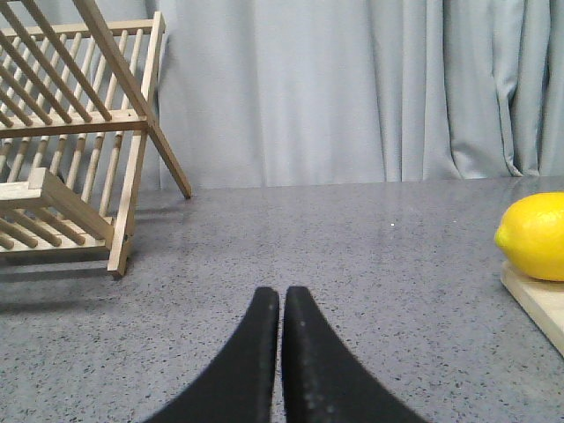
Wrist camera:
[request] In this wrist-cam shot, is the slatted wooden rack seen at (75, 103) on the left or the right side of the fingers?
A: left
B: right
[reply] A: left
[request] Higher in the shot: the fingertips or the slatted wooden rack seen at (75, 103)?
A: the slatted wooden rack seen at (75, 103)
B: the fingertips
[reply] A: the slatted wooden rack seen at (75, 103)
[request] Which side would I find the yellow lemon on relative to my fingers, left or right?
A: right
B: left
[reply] A: right
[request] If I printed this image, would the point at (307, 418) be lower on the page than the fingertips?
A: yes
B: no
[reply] A: yes
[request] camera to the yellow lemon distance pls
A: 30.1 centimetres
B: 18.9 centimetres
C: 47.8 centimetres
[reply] A: 30.1 centimetres
